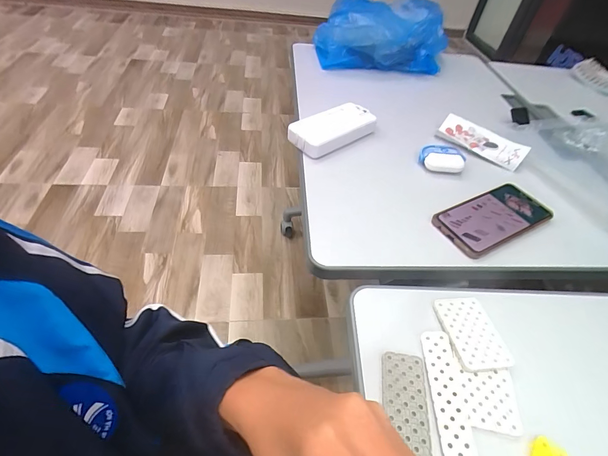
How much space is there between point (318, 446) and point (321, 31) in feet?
2.557

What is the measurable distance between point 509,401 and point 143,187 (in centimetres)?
135.4

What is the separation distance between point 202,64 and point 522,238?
1.908 metres

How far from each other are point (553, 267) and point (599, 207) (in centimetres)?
15.9

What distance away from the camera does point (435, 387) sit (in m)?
0.293

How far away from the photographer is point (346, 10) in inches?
28.09

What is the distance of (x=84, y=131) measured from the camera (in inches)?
60.89

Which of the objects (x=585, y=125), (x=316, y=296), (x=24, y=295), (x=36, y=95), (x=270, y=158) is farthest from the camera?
(x=36, y=95)

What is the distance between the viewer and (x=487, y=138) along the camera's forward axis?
54.5cm

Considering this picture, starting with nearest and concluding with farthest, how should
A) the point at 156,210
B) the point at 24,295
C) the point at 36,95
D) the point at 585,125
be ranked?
the point at 24,295, the point at 585,125, the point at 156,210, the point at 36,95

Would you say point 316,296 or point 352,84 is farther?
point 316,296

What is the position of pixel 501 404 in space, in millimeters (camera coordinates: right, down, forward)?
(171, 152, 287)

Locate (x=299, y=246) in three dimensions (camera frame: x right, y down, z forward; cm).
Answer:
(-1.6, 6.8, 118.9)

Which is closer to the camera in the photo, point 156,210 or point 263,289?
point 263,289

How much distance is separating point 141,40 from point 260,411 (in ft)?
8.482

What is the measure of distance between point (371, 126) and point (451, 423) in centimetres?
42.7

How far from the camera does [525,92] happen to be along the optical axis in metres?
0.896

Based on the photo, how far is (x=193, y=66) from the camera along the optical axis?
6.088 feet

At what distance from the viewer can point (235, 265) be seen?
111.3 cm

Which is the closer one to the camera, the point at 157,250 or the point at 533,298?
the point at 533,298

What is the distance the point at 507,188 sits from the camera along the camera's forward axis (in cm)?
47.5

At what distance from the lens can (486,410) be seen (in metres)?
0.284

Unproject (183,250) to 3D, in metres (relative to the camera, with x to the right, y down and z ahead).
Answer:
(-0.409, 0.075, 1.130)
